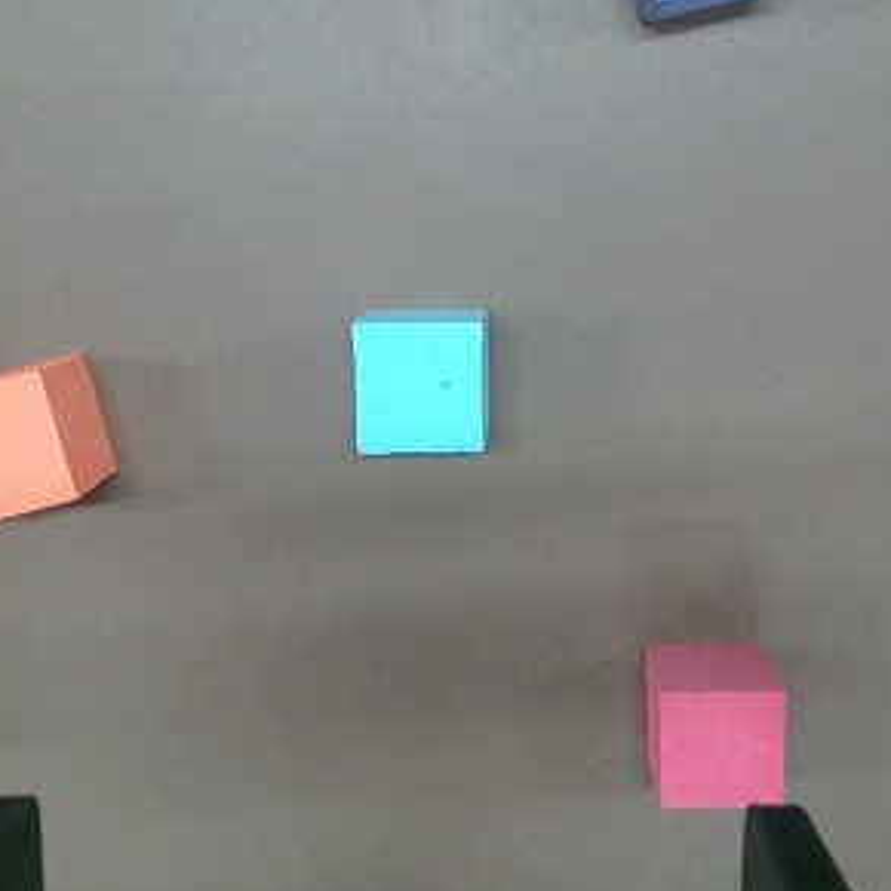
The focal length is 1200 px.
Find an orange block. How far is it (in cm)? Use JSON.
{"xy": [23, 443], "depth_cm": 53.8}
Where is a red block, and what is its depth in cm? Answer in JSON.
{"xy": [720, 705], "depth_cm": 55.2}
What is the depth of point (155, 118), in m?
0.575
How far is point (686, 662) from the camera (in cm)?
58.7
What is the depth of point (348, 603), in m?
0.609
